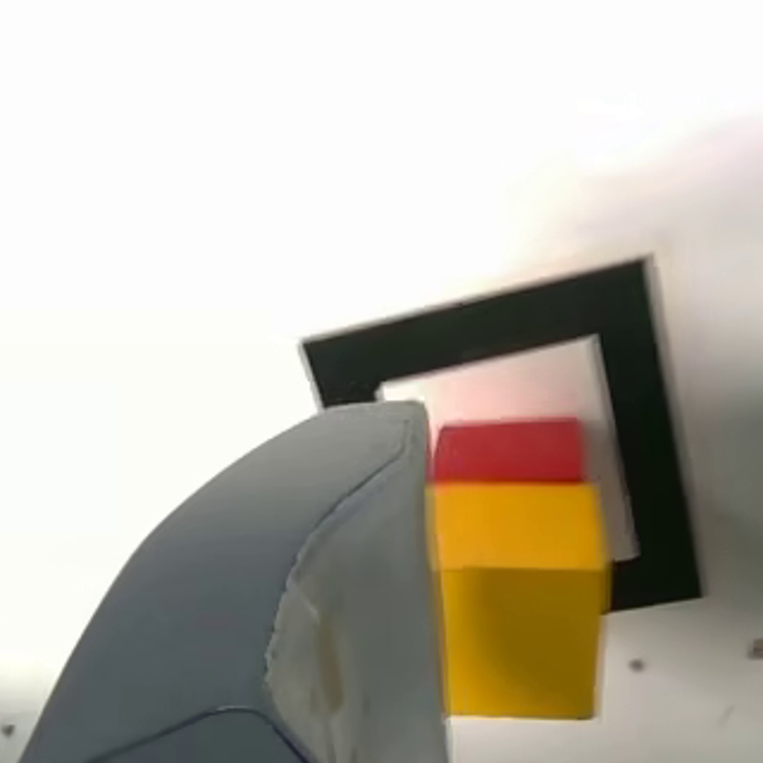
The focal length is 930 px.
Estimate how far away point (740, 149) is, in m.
0.227
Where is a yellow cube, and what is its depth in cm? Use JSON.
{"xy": [523, 561], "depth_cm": 20.1}
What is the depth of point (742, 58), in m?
0.218
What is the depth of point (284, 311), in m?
0.258
